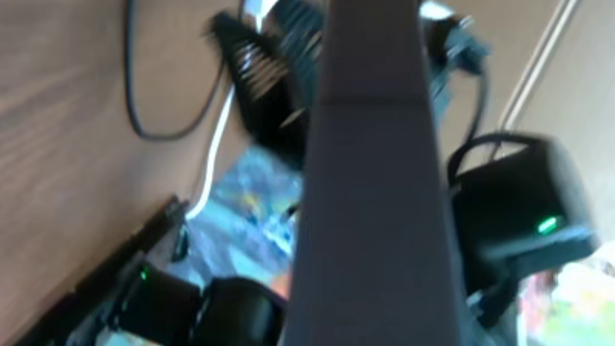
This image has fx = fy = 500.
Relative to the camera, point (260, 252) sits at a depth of 43.1 inches.
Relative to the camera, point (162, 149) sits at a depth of 19.8 inches.
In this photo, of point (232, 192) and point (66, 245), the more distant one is point (232, 192).
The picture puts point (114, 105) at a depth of 14.6 inches.
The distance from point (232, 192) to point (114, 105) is 27.3 inches.
